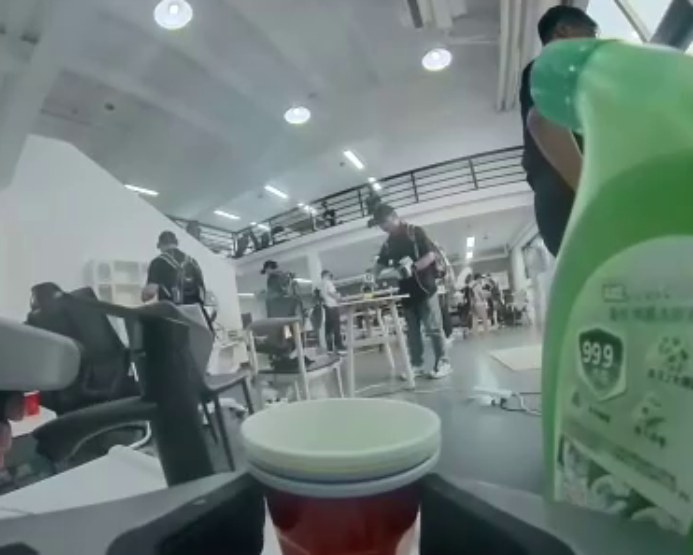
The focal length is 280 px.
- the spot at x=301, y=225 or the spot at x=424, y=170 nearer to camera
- the spot at x=424, y=170
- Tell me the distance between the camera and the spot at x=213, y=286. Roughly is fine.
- ~4.9 m
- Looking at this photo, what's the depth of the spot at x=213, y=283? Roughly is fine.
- ~5.0 m
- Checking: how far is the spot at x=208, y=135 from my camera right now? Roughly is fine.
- ~6.1 m
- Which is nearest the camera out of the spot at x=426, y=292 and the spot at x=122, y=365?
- the spot at x=122, y=365
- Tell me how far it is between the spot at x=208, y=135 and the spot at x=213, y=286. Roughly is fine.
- ~3.8 m
